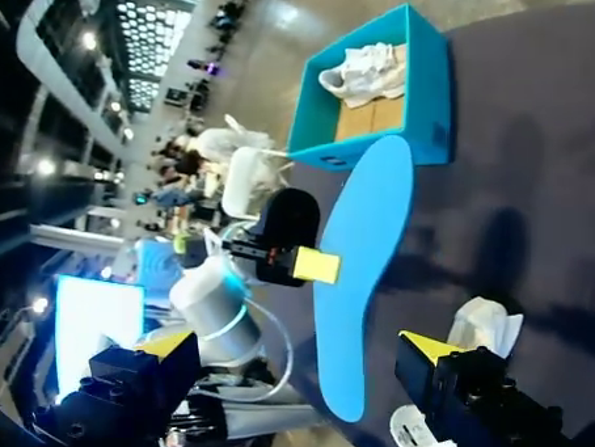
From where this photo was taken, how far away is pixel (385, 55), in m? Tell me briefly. The camera sees pixel (385, 55) at a depth of 0.48 m.
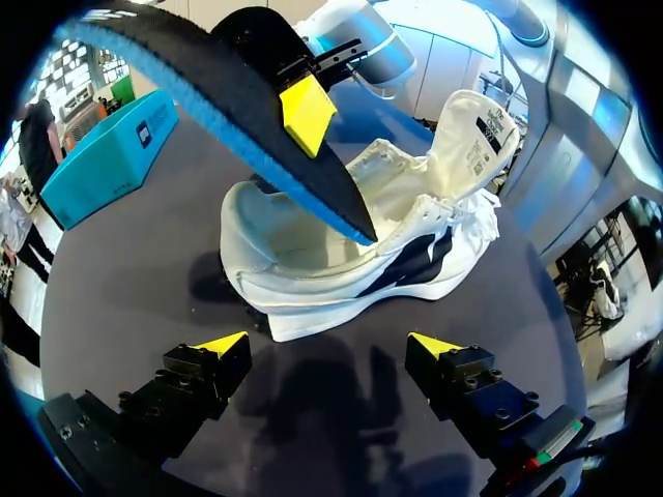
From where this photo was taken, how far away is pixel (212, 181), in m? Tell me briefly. The camera sees pixel (212, 181) at a depth of 0.29 m.
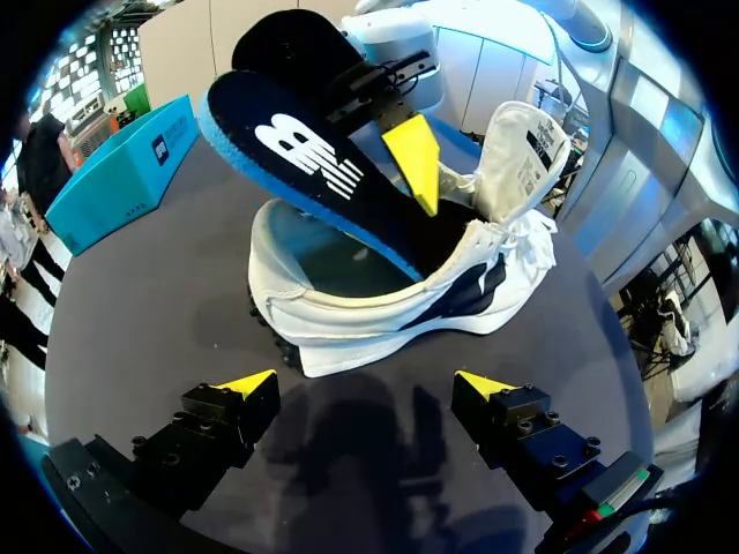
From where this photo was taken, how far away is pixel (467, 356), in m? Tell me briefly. The camera sees pixel (467, 356) at a depth of 0.19 m.
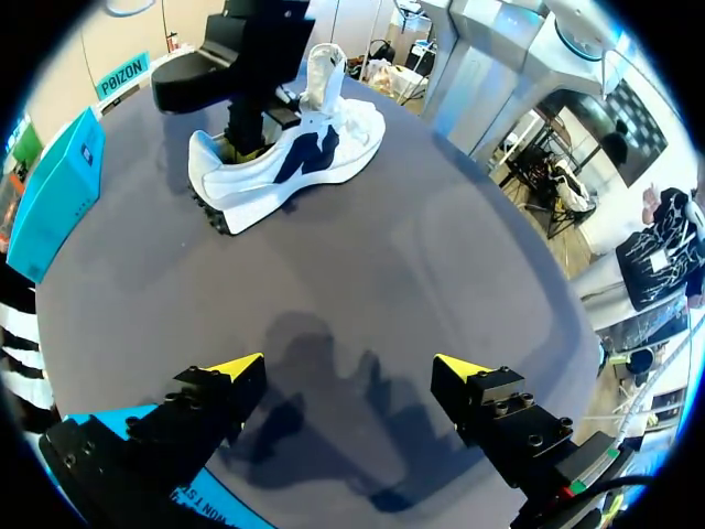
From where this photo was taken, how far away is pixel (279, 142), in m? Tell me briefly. The camera sees pixel (279, 142) at a depth of 0.20 m.
